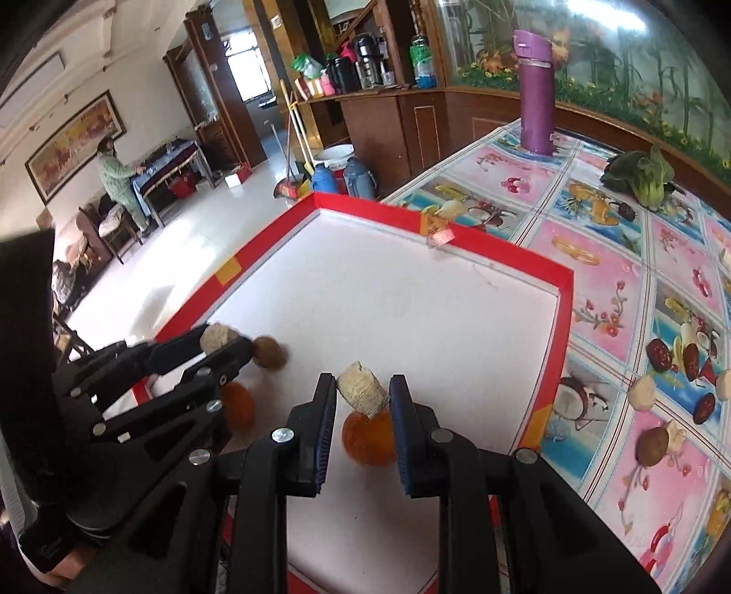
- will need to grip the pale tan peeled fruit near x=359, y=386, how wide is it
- 1.6 centimeters
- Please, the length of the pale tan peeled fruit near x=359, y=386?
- 2.3 centimeters
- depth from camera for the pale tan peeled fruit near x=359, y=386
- 11.5 centimeters
